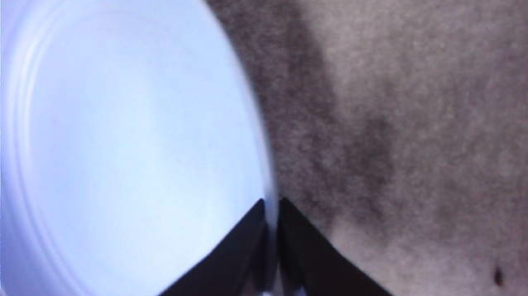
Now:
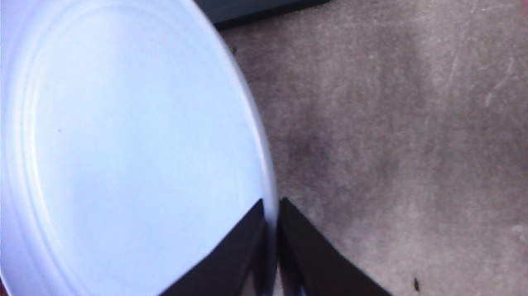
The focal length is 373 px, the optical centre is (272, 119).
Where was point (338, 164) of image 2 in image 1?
[373, 82]
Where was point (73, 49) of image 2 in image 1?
out of view
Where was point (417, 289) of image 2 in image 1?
[498, 283]
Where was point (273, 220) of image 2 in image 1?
on the gripper
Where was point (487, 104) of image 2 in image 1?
out of view
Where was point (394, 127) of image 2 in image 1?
[484, 13]
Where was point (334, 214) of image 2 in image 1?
[364, 162]
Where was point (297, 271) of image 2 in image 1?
on the gripper
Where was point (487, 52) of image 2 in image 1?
out of view
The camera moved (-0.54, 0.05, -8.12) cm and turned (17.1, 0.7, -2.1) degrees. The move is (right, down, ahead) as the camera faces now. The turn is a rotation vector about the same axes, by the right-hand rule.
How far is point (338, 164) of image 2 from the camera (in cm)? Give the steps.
In image 1: (373, 82)
Lens distortion: small
Without the rotation = (373, 82) rotated by (-17.1, -0.7, 2.1) degrees = (369, 198)
Disparity in y = 198 - 164 = 34 px
Pixels from centre = 198 - 119 = 79 px
Depth = (focal length * move down - pixels from centre * move ahead) / disparity = (373 * 0.05 - 79 * (-8.12)) / 34 = (18.65 - (-641.48)) / 34 = 660.13 / 34 = 19.4 cm
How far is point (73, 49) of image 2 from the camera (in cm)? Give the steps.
In image 1: out of view, so can't triangulate
Depth ≈ 18.0 cm
